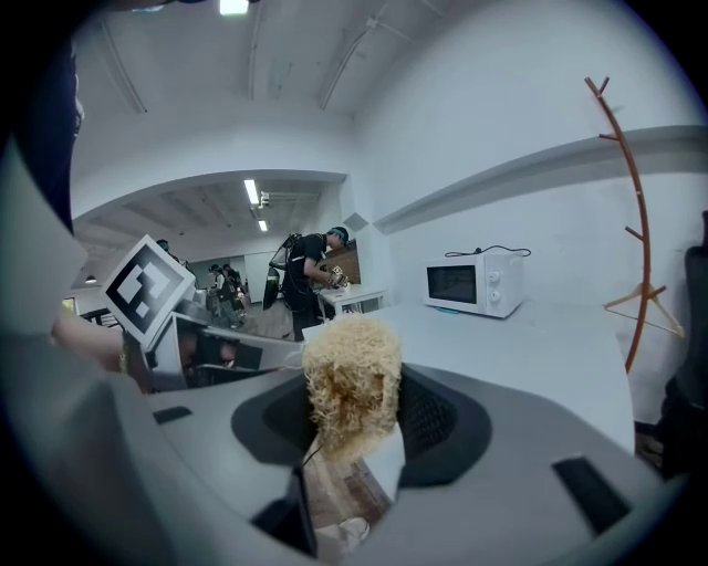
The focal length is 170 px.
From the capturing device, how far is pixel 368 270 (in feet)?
6.474

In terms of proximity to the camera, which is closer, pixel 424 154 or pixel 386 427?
pixel 386 427

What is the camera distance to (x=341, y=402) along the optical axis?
0.085 m

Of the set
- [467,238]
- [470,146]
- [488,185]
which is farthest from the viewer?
[467,238]

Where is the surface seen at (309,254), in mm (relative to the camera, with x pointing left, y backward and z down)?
(408, -1352, -224)

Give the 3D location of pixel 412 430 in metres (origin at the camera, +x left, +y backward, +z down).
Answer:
(-0.031, -0.074, 0.086)

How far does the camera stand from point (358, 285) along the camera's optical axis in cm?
210.5

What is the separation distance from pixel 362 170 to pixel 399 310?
5.694 ft

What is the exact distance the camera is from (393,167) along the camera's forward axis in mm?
1347

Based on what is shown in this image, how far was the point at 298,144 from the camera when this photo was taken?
1.484 metres

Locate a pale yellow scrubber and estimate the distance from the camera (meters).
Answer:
(350, 376), 0.086 meters

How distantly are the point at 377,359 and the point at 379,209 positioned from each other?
1764mm

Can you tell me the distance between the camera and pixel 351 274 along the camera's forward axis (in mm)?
2915

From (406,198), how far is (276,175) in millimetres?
1404

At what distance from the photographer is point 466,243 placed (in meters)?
1.033

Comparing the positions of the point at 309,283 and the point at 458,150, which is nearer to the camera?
the point at 458,150

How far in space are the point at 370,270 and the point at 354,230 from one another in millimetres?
599

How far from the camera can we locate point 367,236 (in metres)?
1.878
